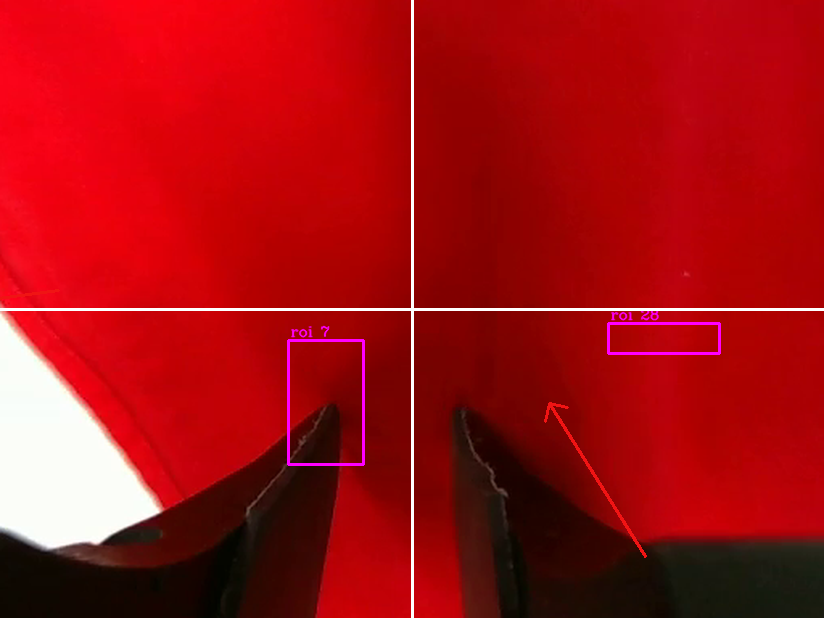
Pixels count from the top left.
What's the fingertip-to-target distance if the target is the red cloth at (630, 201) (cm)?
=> 7.2
